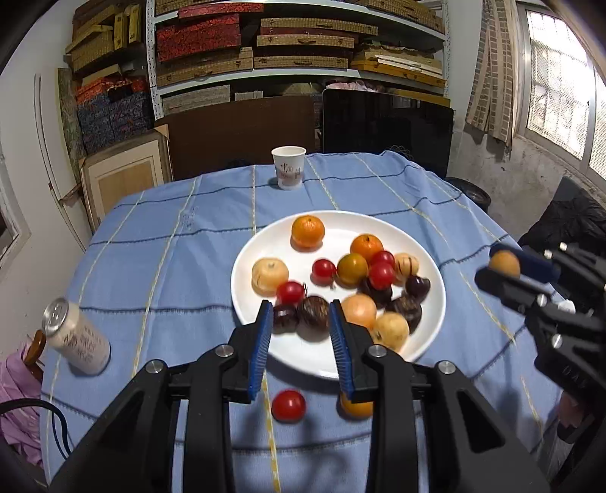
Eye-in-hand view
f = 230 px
With pixel rows counted downward from the top edge, which has the larger row number, the paper cup or the pale yellow fruit located at <270, 272>?
=> the pale yellow fruit
Scanning the photo from top to bottom, do you reach the pale yellow fruit located at <270, 272> after the paper cup?
=> yes
